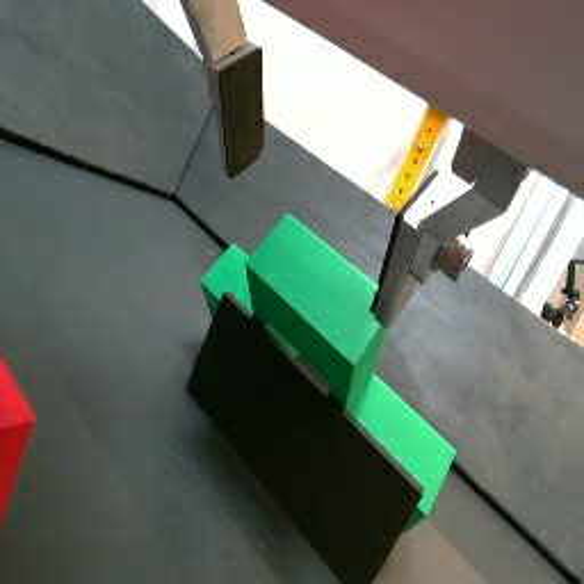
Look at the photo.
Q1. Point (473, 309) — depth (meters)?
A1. about 0.430m

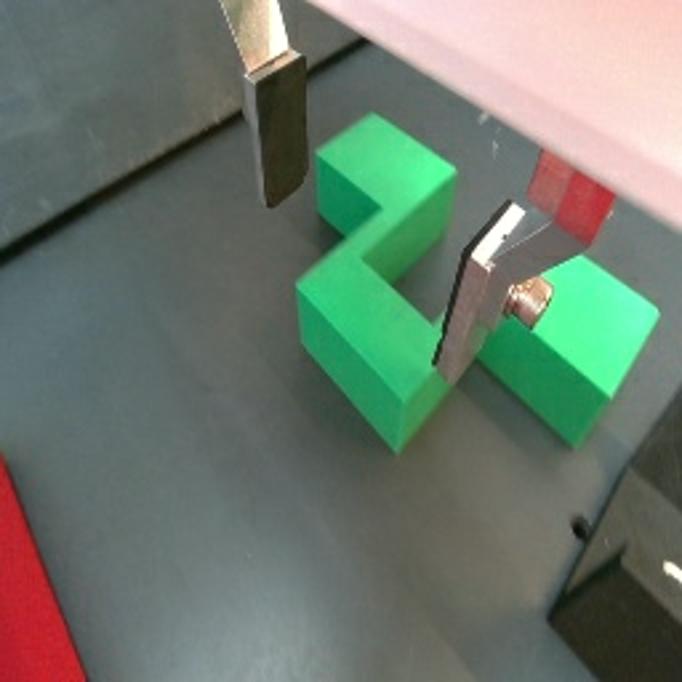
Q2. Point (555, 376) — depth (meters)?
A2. about 0.162m

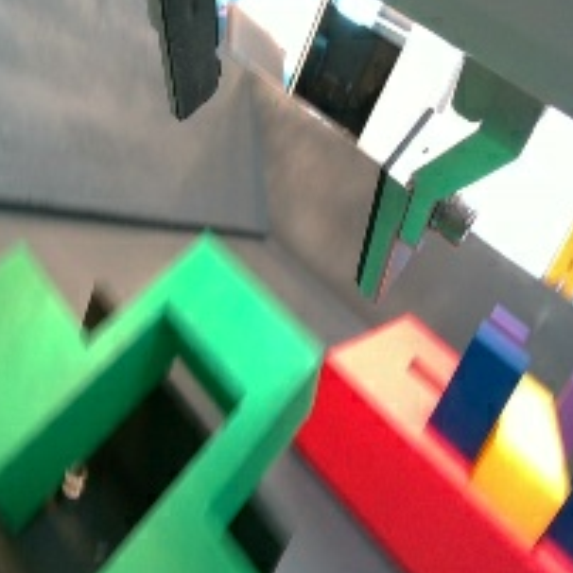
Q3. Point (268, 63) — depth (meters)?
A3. about 1.920m

